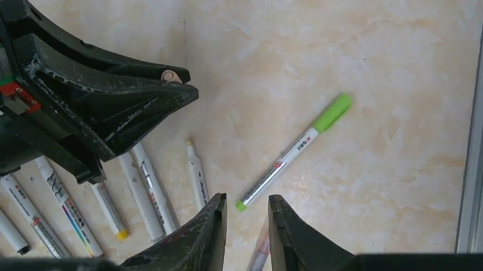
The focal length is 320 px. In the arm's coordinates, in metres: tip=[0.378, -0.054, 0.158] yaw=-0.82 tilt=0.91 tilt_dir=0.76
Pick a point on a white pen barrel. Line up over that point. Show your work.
White pen barrel: at (17, 241)
Where the gripper would land: (250, 184)
Error right in the picture ≈ -0.214 m
Error up in the picture ≈ -0.056 m
Picture right, in the arm's axes = (cos(yaw), sin(yaw)) = (cos(-0.82), sin(-0.82)) = (0.682, -0.731)
Picture up, in the arm's axes = (-sin(yaw), cos(yaw)) = (0.731, 0.682)
Move = error right * picture right + error up * picture up = -0.214 * (0.682, -0.731) + (-0.056) * (0.731, 0.682) = (-0.187, 0.118) m
Target = tip + move = (0.378, -0.054) + (-0.187, 0.118) = (0.191, 0.064) m
Length of the move = sqrt((-0.187)^2 + 0.118^2) = 0.221 m
Lined up already (within 0.02 m)? 0.221 >= 0.02, so no
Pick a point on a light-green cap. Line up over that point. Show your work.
Light-green cap: at (341, 106)
Where the gripper would land: (250, 184)
Error right in the picture ≈ 0.080 m
Error up in the picture ≈ 0.071 m
Picture right, in the arm's axes = (cos(yaw), sin(yaw)) = (cos(-0.82), sin(-0.82)) = (0.682, -0.731)
Picture up, in the arm's axes = (-sin(yaw), cos(yaw)) = (0.731, 0.682)
Move = error right * picture right + error up * picture up = 0.080 * (0.682, -0.731) + 0.071 * (0.731, 0.682) = (0.106, -0.010) m
Target = tip + move = (0.378, -0.054) + (0.106, -0.010) = (0.484, -0.064) m
Length of the move = sqrt(0.106^2 + (-0.010)^2) = 0.106 m
Lined up already (within 0.02 m)? 0.106 >= 0.02, so no
